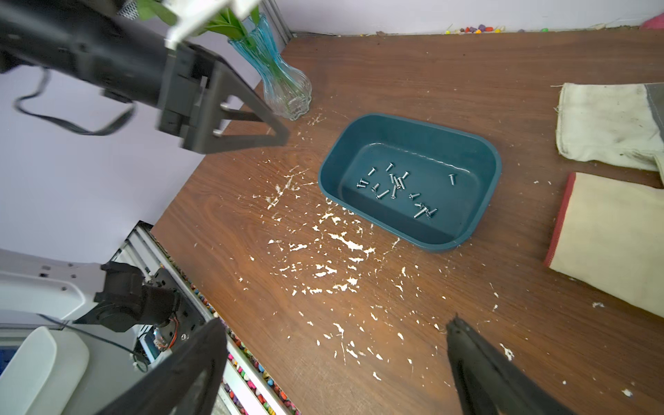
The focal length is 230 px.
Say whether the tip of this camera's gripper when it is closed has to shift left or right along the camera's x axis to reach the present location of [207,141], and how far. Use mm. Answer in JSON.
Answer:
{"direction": "left", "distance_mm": 94}

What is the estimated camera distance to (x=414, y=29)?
55.0 cm

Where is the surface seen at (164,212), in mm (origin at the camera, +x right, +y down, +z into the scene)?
(-453, 28, 622)

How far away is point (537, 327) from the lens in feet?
0.866

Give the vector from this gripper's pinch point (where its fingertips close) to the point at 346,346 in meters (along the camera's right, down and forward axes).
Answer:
(0.017, 0.140, 0.234)

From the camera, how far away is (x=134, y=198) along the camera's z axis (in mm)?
602

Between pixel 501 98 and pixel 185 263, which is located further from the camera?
pixel 185 263

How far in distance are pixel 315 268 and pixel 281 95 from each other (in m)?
0.368

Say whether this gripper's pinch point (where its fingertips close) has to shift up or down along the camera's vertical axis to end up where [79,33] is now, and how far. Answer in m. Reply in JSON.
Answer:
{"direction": "up", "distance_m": 0.151}

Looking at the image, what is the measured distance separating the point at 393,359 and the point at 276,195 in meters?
0.346

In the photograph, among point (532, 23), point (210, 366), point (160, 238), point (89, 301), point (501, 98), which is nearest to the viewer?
point (210, 366)

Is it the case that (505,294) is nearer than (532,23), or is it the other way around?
(505,294)

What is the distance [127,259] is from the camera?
58.5 cm

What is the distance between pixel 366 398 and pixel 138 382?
1.022ft

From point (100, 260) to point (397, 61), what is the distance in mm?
869

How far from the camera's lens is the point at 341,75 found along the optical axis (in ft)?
1.935

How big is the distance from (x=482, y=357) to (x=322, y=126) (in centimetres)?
51.1

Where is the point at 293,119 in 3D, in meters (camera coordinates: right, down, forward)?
(-0.099, -0.190, 0.579)

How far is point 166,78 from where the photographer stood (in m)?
0.168

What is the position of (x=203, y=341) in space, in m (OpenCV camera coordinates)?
(-0.046, 0.047, 0.083)

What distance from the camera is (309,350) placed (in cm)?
34.5

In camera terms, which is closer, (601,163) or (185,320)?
(601,163)

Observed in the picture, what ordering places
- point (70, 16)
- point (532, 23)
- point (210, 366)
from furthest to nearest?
point (532, 23) > point (70, 16) > point (210, 366)

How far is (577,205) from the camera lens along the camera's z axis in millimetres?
280

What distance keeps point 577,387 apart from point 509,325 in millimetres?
67

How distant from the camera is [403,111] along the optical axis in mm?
467

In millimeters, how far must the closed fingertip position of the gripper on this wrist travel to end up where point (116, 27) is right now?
232
